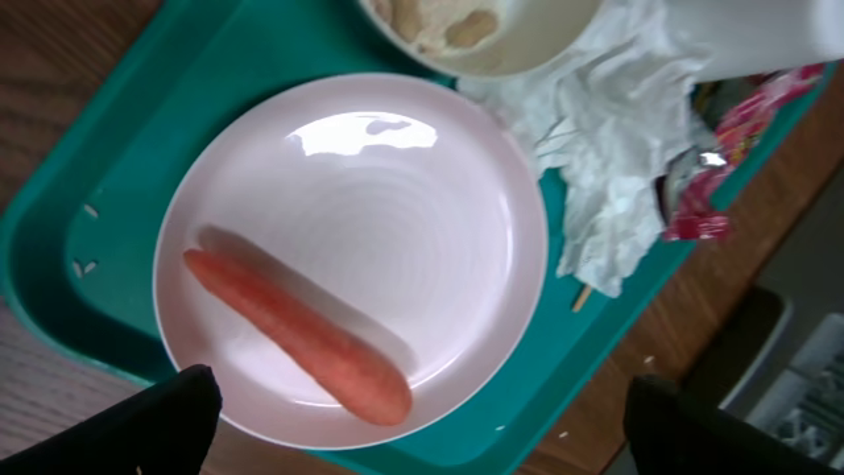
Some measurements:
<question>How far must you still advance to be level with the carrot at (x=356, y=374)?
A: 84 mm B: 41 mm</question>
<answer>A</answer>
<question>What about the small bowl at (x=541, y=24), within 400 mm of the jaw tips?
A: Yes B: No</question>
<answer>A</answer>
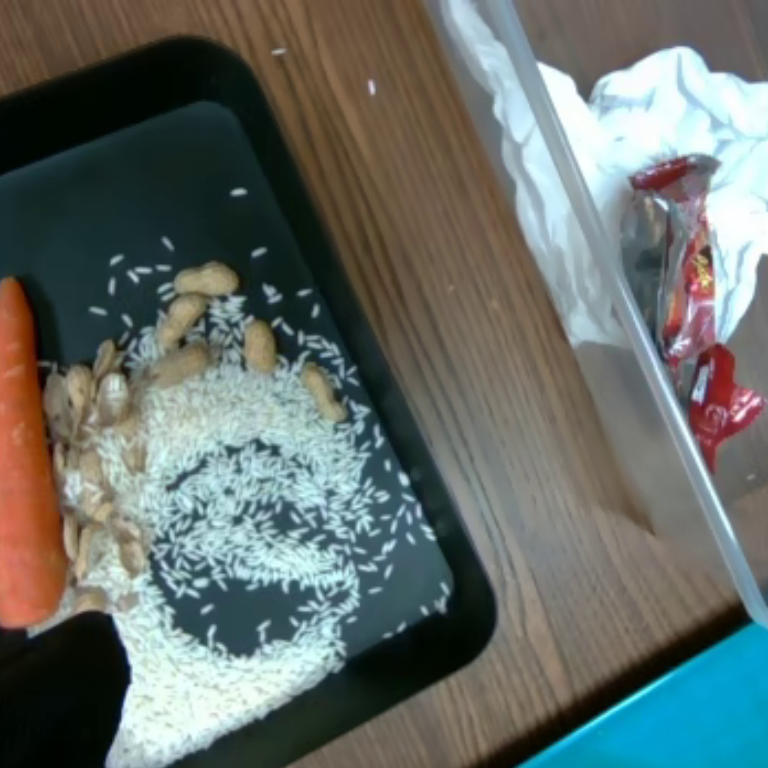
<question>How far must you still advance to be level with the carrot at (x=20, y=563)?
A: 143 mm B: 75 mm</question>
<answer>A</answer>
